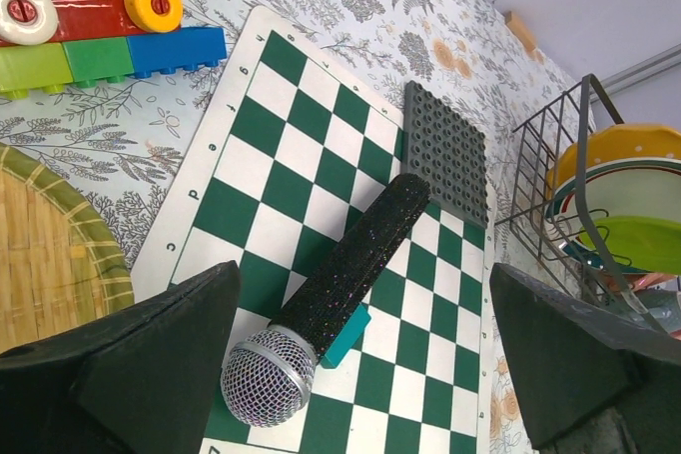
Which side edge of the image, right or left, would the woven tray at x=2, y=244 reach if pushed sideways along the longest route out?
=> Right
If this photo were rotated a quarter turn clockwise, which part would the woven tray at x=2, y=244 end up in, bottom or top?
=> Top
